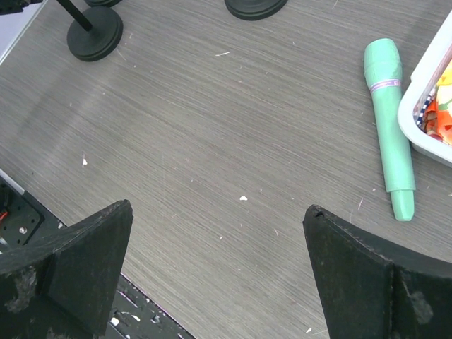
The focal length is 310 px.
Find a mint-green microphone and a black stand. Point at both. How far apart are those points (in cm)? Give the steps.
Mint-green microphone: pixel (383, 59), depth ≈ 38.5 cm
Black stand: pixel (95, 28), depth ≈ 55.7 cm
Offset in the image plane ≈ 45.4 cm
Depth offset = 55.7 - 38.5 = 17.2 cm
Distance = sqrt(offset in the image plane^2 + depth offset^2) = sqrt(45.4^2 + 17.2^2) = 48.5 cm
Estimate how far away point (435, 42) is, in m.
0.31
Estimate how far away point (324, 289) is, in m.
0.12
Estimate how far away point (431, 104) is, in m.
0.34
